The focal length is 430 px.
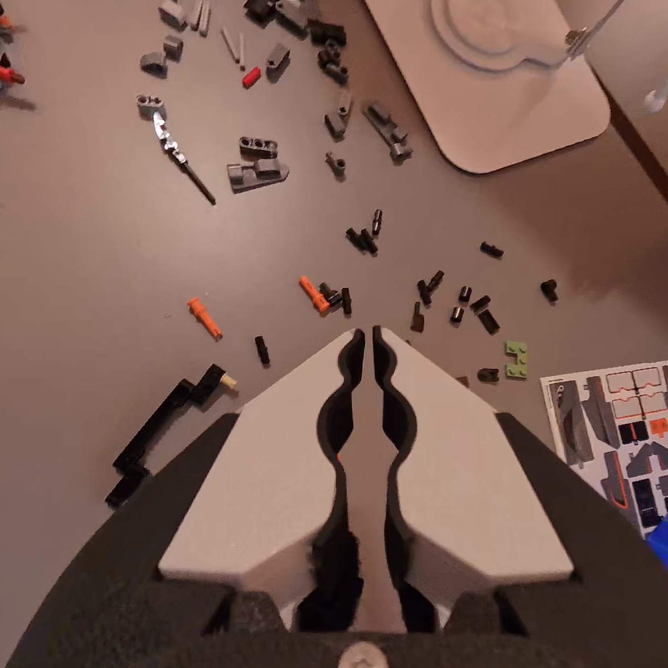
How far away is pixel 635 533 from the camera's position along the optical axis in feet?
0.21

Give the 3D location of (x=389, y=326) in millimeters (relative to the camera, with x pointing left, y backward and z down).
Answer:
(-37, -276, -3)

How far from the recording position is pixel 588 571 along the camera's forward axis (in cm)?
5.8

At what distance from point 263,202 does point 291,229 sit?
24 millimetres

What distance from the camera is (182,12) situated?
300 millimetres

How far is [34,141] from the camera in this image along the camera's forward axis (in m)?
0.27

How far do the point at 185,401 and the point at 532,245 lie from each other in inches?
10.24

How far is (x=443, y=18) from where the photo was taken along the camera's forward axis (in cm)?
33.9

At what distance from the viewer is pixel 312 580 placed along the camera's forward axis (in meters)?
0.07

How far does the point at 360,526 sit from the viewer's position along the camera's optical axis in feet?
0.79

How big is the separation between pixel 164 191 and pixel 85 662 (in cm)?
26.2

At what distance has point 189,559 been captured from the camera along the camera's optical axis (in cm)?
6.4

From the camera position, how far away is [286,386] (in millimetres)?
104

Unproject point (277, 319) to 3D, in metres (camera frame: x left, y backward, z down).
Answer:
(0.033, -0.264, -0.007)

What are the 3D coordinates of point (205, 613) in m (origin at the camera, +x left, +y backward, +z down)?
(0.017, -0.057, 0.038)
